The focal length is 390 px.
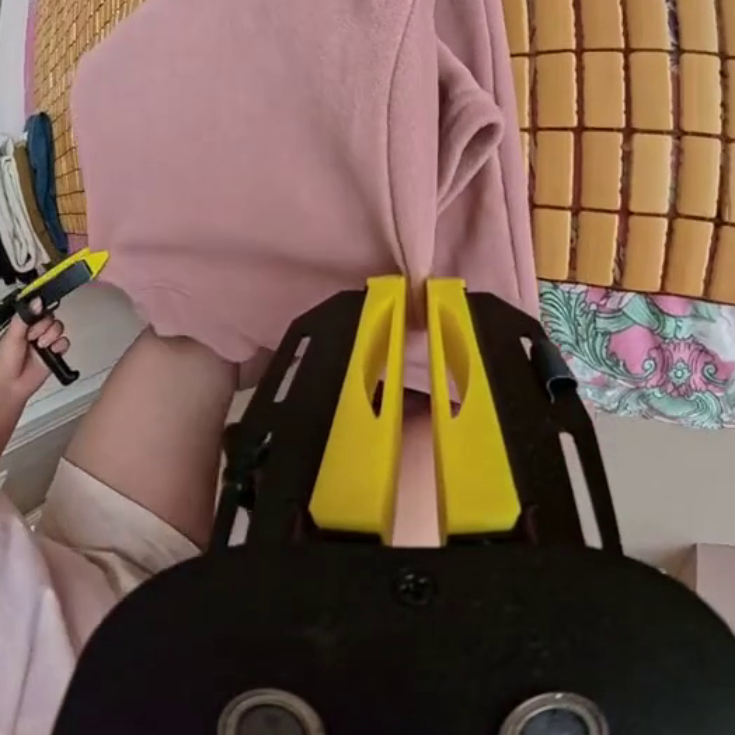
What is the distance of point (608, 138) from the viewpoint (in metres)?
0.128

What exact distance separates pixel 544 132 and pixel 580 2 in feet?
0.215

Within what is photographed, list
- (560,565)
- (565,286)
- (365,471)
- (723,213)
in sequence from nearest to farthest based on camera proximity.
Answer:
(560,565) → (365,471) → (723,213) → (565,286)

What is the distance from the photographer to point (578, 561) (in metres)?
0.050

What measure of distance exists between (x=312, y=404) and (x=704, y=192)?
0.176 meters

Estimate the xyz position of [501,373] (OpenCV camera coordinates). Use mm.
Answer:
(29, 2, 84)

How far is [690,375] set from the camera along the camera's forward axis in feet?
0.519

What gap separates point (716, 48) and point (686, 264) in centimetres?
9.9

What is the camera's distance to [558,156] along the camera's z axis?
14.4 centimetres

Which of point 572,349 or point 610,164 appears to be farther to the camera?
point 572,349

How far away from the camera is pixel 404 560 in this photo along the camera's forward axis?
5.4 centimetres

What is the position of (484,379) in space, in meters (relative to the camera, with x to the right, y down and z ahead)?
(0.025, 0.003, 0.083)

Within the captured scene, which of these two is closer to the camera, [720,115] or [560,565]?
[560,565]

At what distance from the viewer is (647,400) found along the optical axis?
7.23 inches

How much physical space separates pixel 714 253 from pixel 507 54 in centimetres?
13.3

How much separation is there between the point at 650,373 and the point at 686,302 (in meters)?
0.044

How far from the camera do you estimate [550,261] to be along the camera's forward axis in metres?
0.171

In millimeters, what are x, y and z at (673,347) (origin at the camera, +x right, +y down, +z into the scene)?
(150, -3, 157)

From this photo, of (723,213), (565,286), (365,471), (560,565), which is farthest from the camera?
(565,286)

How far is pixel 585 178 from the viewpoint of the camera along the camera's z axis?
0.142 m

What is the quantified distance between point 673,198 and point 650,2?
0.296 ft

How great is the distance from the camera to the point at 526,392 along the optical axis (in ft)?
0.260

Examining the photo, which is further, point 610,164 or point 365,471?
point 610,164
